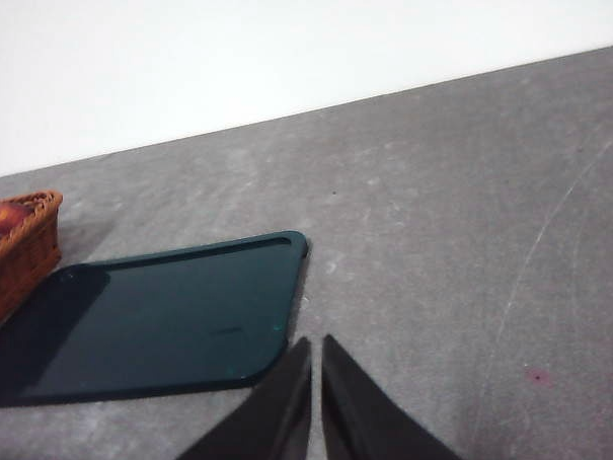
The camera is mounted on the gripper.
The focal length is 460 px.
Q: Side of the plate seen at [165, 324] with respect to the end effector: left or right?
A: left
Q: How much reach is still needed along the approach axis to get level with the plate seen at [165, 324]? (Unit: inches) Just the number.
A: 7.7
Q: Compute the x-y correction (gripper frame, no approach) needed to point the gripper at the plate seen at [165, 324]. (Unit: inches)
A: 4.4 left, then 4.4 down
